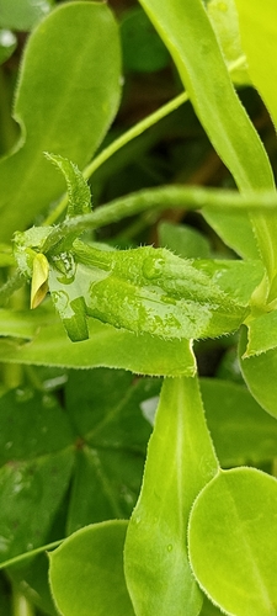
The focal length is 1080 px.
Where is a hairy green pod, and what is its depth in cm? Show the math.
Position in the image: (143, 295)
Edge pixels: (49, 277), (246, 312)
Size in pixels = √((246 − 49)² + (312 − 277)²) = 200 px
Physical size ≈ 2.3 cm
Distance from the camera = focal length × physical size / size in pixels = 1080 × 2.3 / 200 = 12.4 cm
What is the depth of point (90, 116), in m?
0.16
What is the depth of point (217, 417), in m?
0.17
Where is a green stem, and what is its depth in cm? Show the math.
Position in the image: (120, 144)
Edge pixels: (44, 222), (186, 93)
Size in pixels = √((186 − 44)² + (222 − 93)²) = 192 px
Physical size ≈ 2.8 cm
Distance from the camera = focal length × physical size / size in pixels = 1080 × 2.8 / 192 = 15.8 cm
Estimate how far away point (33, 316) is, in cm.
15.5
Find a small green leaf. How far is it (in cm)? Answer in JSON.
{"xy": [73, 186], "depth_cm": 12.2}
